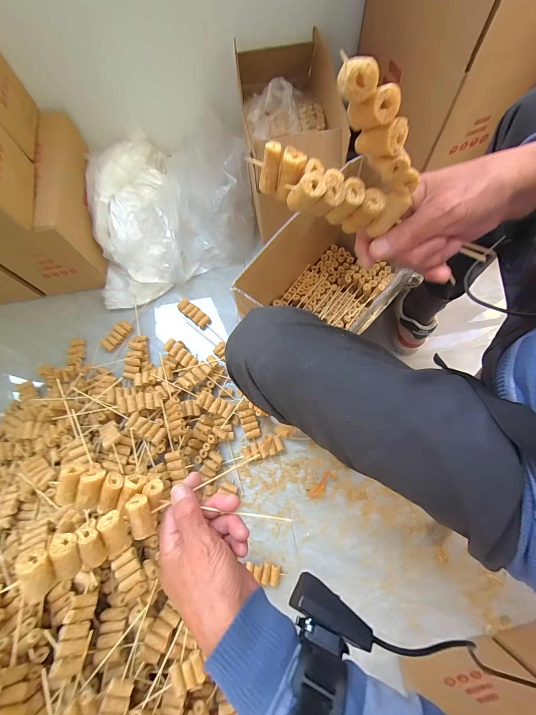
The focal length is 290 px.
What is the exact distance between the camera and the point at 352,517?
0.665 m

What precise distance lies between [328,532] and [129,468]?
1.511 ft

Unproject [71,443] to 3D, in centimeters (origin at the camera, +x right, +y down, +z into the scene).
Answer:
(-40.4, 17.7, 59.3)

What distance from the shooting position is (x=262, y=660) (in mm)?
206

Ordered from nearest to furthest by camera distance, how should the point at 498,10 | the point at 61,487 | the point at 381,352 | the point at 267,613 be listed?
the point at 267,613
the point at 61,487
the point at 381,352
the point at 498,10

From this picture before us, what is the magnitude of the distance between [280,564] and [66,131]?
3.784ft

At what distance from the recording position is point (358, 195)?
22.4cm

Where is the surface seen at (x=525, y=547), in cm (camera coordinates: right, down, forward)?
(24.9, 18.4, 28.0)

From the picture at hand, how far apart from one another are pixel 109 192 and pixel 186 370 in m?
0.502

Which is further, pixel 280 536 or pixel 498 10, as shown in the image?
pixel 280 536

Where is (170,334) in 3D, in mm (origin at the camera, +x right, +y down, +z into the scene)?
(-485, -112, 1436)

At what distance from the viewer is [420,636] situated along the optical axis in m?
0.582

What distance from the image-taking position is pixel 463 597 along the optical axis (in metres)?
0.613

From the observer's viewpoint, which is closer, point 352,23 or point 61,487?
point 61,487

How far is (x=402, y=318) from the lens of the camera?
2.331ft

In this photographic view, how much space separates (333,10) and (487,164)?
81.8cm

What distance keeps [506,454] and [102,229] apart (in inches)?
36.14

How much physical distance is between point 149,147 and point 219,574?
3.341ft

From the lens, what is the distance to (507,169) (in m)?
0.225

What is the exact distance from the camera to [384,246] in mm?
255

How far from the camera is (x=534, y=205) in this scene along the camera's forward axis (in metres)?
0.251

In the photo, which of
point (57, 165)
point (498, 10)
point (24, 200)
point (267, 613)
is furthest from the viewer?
point (57, 165)

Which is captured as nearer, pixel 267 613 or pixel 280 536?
pixel 267 613
